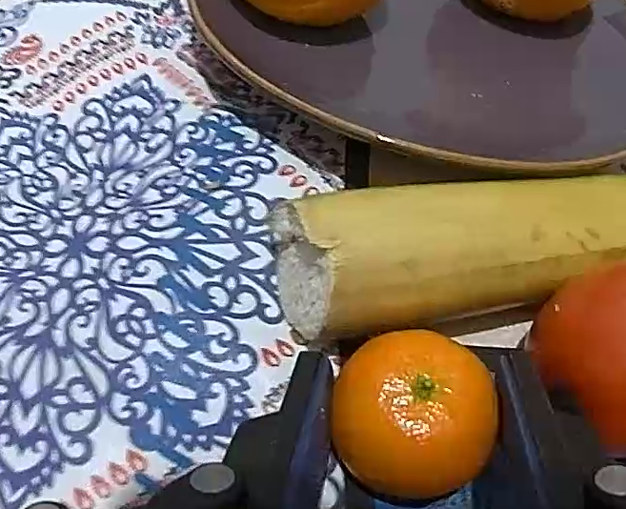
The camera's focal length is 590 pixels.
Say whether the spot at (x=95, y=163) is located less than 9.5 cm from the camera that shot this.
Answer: No.
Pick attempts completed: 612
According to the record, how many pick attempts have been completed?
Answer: A total of 612 pick attempts have been completed.
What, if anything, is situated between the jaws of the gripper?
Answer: An orange citrus fruit.
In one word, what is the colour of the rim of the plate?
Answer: Brown
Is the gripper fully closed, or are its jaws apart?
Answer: Its jaws are apart.
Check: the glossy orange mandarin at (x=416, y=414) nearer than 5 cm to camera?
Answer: No.
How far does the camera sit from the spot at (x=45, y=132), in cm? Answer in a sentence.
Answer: The spot at (x=45, y=132) appears at a camera distance of 18.3 cm.
